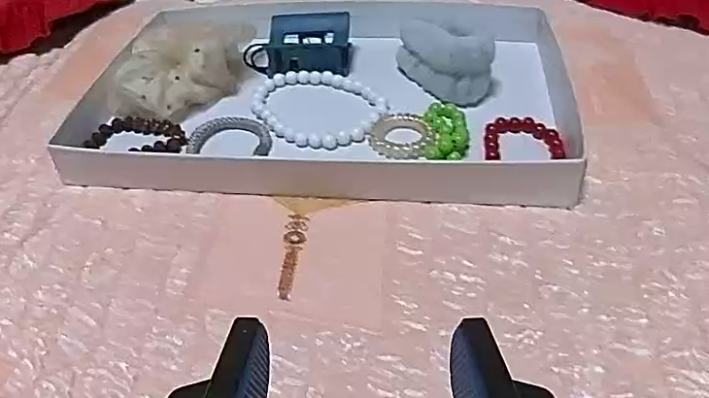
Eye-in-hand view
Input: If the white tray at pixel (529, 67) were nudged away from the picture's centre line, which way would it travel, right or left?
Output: Right
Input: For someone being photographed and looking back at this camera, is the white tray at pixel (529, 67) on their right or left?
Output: Left
